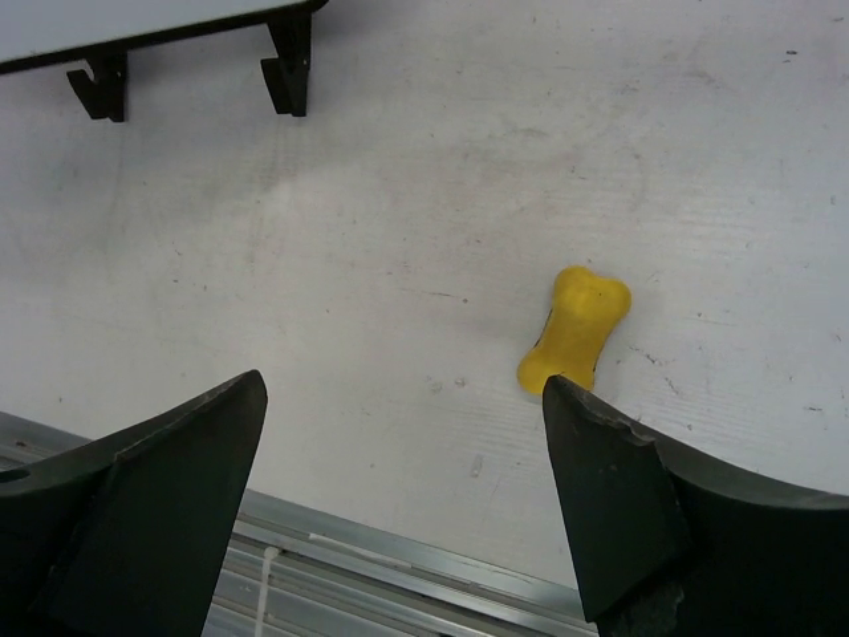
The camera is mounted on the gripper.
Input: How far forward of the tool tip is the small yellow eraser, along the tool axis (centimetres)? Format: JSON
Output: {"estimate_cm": 9.9}
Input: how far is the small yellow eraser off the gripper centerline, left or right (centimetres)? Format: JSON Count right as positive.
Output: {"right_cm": 9.2}
